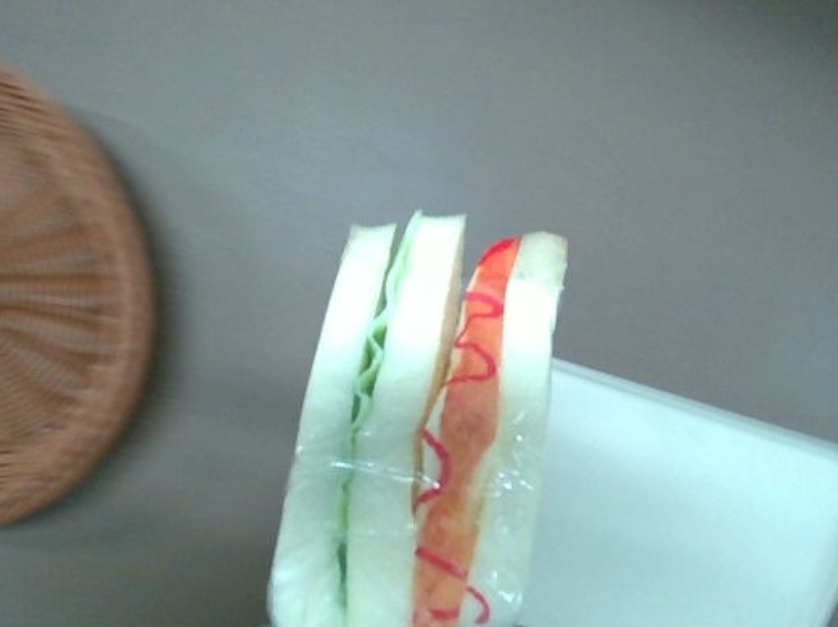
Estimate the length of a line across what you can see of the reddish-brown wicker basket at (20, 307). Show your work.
True size ~ 23.3 cm
Edge pixels: (44, 95), (44, 507)
Size in the image = 507 - 95 = 412 px
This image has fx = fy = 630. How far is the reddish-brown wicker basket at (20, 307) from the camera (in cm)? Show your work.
Depth = focal length * true size / size in the image = 630 * 23.3 / 412 = 35.6 cm
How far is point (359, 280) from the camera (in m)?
0.13
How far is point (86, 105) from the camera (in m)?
0.39
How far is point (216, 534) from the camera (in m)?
0.44
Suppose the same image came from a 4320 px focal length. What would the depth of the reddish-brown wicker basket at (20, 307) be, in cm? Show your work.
Depth = focal length * true size / size in the image = 4320 * 23.3 / 412 = 244.3 cm
